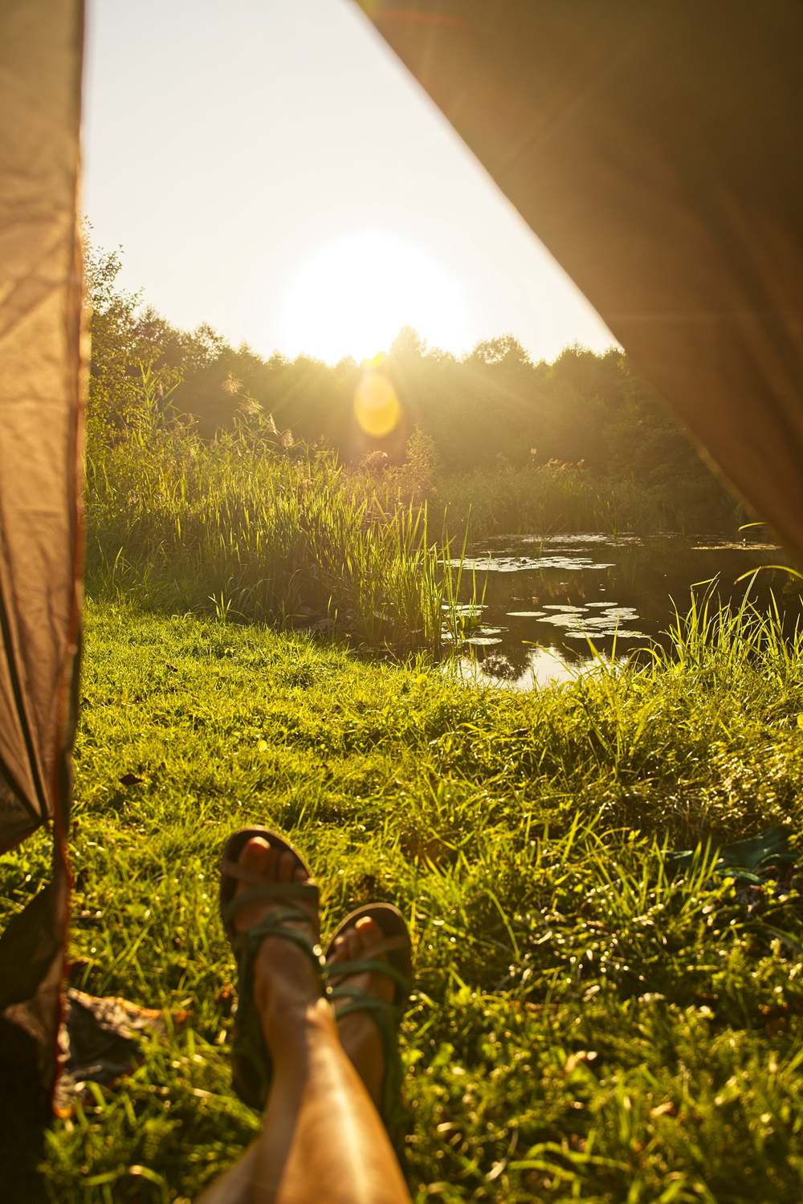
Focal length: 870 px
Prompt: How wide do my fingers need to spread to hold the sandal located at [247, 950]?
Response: 7.8 centimetres.

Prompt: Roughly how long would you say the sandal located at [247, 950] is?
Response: 25.0 centimetres.

